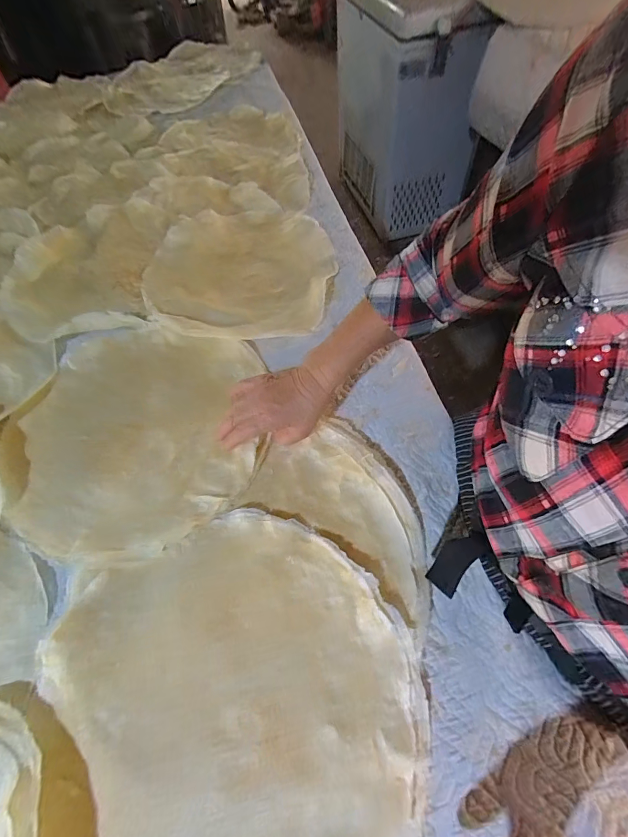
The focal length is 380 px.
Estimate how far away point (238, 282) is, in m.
0.66
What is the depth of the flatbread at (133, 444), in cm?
50.4
